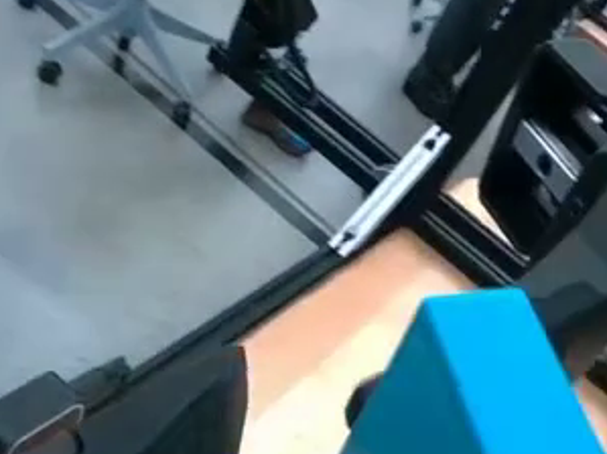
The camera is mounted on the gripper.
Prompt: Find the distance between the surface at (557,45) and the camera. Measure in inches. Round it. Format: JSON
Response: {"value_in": 7}

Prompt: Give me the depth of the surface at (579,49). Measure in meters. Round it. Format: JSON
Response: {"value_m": 0.17}

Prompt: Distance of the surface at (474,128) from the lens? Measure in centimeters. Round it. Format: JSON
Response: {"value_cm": 60}

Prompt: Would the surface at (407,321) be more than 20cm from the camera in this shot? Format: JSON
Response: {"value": true}

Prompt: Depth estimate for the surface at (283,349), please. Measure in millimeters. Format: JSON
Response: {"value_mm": 497}

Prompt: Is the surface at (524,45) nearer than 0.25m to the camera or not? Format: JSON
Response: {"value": false}

